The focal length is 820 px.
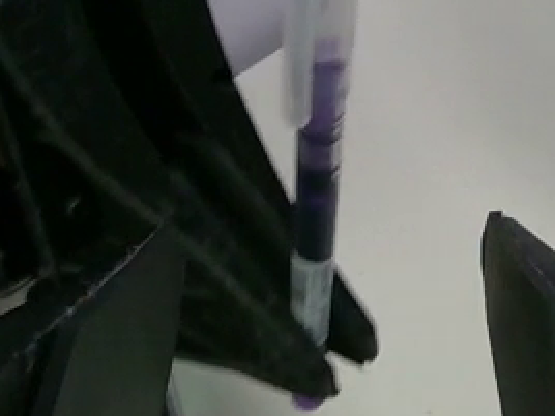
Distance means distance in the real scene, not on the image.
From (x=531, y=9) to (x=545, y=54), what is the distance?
5.2 centimetres

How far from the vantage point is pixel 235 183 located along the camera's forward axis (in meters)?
0.211

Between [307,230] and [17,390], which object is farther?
[307,230]

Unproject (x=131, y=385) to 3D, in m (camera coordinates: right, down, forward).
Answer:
(-0.020, 0.025, 0.119)

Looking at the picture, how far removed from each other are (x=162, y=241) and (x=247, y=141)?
82mm

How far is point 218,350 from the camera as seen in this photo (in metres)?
0.216

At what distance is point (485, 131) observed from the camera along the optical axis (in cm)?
60.2

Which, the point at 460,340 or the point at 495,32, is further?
the point at 495,32

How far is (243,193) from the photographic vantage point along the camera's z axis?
0.211 metres

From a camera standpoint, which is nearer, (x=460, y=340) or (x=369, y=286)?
(x=460, y=340)

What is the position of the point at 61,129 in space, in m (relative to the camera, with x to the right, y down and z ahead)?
(-0.049, -0.018, 0.193)

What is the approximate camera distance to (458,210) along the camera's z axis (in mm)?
581

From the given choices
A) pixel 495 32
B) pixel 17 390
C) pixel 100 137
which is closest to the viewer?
pixel 17 390

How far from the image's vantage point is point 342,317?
21.2cm

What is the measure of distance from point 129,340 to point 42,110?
91 millimetres

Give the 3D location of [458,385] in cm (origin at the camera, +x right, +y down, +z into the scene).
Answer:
(11.5, 11.2, 51.9)

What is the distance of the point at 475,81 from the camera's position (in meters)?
0.630

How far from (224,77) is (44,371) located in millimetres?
140

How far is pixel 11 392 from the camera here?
82 mm

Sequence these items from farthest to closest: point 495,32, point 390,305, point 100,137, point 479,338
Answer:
1. point 495,32
2. point 390,305
3. point 479,338
4. point 100,137

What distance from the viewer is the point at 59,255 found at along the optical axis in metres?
0.219

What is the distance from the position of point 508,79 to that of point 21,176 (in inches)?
18.96

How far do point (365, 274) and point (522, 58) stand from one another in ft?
0.682
